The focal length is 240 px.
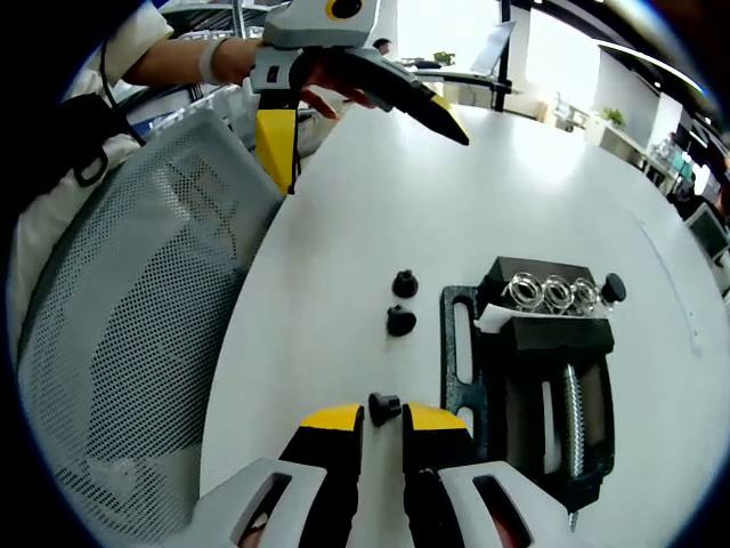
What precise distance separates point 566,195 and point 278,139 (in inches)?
14.23

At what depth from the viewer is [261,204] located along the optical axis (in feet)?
0.80

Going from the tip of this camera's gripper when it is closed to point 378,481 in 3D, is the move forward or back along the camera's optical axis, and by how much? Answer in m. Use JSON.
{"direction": "back", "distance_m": 0.020}

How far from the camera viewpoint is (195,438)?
12.8cm

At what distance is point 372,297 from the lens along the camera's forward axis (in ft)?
0.56

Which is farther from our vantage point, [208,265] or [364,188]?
[364,188]

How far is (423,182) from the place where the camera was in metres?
0.26

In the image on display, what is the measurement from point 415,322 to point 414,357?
0.02 metres

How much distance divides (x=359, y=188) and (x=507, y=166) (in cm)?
22.5

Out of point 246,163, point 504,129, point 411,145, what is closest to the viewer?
point 246,163

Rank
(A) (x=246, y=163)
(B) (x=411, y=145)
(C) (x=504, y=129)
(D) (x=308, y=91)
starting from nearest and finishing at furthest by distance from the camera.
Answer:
(D) (x=308, y=91), (A) (x=246, y=163), (B) (x=411, y=145), (C) (x=504, y=129)

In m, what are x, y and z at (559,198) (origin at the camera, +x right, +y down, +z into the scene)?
(0.249, -0.128, 0.246)

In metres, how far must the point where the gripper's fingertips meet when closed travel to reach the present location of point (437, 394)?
0.03

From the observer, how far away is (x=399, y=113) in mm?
436

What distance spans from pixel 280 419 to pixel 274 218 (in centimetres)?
19.5

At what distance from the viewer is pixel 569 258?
186 mm

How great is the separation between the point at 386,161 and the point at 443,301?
0.723ft

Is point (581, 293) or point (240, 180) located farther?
point (240, 180)

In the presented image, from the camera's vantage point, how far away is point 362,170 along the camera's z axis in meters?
0.28

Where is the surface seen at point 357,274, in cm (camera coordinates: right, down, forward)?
(-1.6, -1.3, 18.5)

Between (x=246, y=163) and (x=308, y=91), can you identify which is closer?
(x=308, y=91)

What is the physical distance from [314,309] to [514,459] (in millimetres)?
159

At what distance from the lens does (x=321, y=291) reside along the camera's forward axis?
0.582 ft

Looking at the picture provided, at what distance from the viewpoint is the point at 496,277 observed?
5.19 inches

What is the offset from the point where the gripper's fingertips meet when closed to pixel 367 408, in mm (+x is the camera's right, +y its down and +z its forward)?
(-10, 7, 5)

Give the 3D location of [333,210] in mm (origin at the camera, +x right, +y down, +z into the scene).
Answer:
(-45, -81, 232)

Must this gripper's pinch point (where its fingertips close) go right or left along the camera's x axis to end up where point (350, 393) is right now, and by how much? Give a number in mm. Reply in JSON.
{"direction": "left", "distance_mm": 21}
